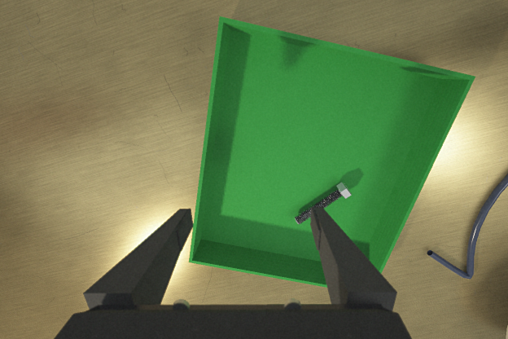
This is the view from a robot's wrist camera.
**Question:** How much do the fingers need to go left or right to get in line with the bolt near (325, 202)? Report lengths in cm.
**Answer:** Right by 5.7 cm

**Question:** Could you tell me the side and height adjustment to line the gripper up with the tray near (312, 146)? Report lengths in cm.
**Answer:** Right by 4.5 cm / up by 2.0 cm

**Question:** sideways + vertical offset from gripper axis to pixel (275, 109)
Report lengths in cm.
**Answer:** Right by 1.5 cm / up by 4.9 cm

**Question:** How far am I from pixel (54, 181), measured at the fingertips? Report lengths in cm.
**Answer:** Approximately 19.1 cm

